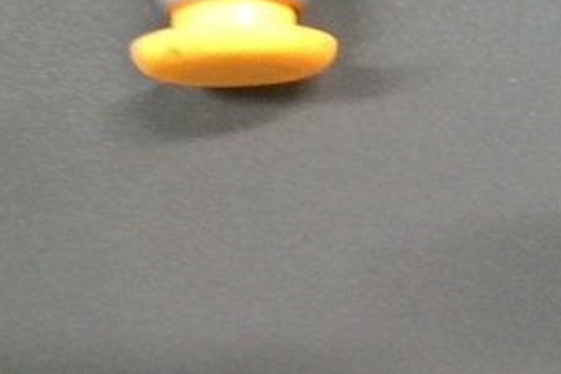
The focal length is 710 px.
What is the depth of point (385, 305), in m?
0.159
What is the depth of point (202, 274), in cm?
16.2
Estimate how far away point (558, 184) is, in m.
0.153
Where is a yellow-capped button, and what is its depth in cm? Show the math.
Location: (226, 39)
Edges: (136, 40), (336, 40)
Apparent span = 336 - 136 = 200 px
True span ≈ 3.6 cm
Depth = focal length · true span / apparent span = 710 · 3.6 / 200 = 12.8 cm
